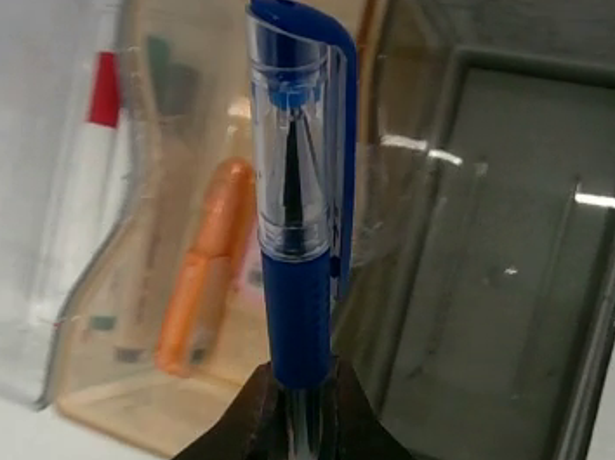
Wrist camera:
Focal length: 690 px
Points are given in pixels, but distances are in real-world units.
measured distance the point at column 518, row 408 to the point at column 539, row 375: 1.3 cm.
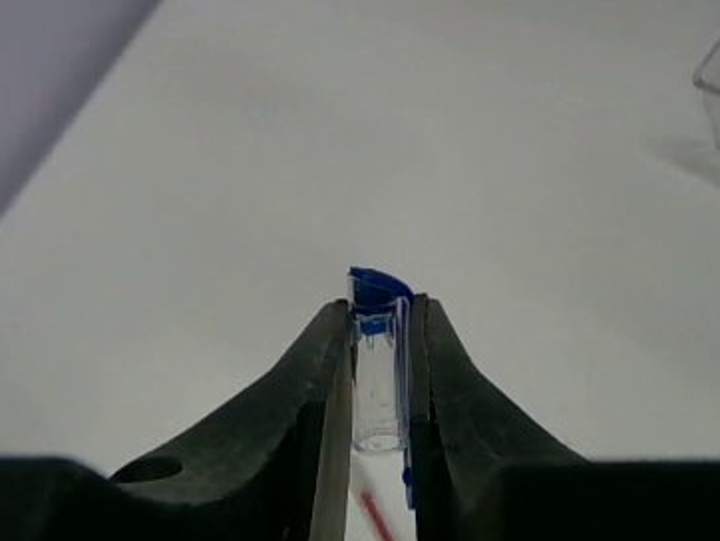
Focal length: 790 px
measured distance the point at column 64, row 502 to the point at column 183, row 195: 51.8 cm.
